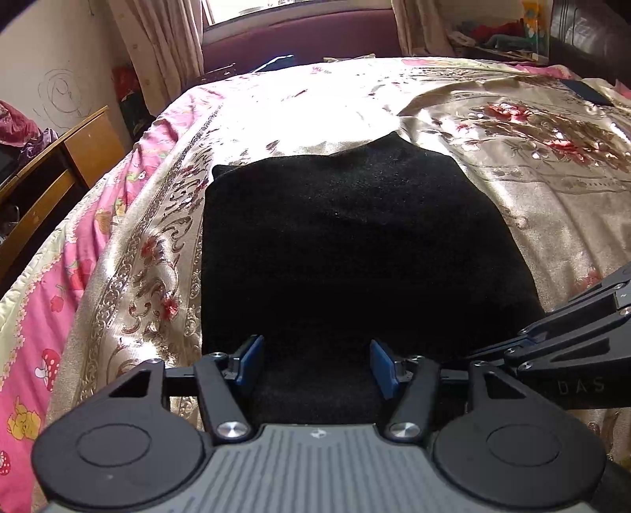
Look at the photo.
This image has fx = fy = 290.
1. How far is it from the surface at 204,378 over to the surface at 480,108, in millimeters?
594mm.
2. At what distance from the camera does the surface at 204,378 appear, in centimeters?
8.4cm.
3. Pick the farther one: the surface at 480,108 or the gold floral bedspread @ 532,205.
The surface at 480,108.
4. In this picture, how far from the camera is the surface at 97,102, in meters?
1.349m.
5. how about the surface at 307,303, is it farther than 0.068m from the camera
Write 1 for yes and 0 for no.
1
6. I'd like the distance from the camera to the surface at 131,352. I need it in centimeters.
19.9cm.
